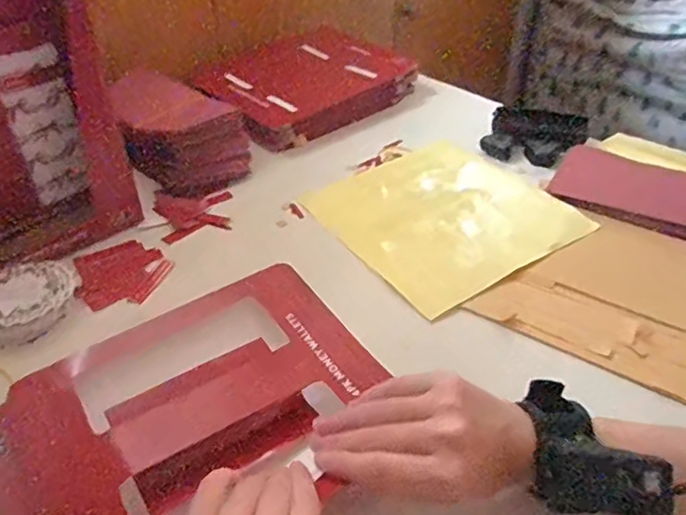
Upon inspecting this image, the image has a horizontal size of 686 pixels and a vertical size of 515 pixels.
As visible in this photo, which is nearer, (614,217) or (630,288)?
(630,288)

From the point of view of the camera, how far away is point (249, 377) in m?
0.400

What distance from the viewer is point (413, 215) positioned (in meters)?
0.586

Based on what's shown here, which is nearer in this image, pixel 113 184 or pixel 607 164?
pixel 113 184

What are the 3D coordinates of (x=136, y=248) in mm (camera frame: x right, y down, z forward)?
(-202, -8, 546)

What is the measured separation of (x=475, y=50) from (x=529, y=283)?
110.9 centimetres

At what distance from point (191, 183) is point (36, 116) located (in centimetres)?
17.1

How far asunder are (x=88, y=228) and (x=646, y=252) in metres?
0.527

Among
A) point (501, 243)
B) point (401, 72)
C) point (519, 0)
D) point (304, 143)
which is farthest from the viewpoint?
point (519, 0)

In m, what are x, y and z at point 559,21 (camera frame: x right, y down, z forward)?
(0.492, -0.535, 1.361)

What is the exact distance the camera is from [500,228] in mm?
568

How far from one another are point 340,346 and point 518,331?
0.501ft

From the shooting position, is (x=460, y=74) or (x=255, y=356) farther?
(x=460, y=74)

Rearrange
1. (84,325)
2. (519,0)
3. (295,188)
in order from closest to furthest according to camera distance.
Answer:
(84,325)
(295,188)
(519,0)

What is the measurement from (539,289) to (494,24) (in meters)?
1.110

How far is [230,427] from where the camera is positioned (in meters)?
0.371

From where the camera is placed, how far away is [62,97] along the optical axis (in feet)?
1.702

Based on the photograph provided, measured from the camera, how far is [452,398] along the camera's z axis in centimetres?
31.4

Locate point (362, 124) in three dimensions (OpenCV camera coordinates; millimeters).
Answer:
(23, -169, 747)

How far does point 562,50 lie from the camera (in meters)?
1.399

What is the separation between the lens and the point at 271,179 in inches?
25.65

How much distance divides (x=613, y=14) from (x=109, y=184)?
1.211m

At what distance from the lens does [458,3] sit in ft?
4.636
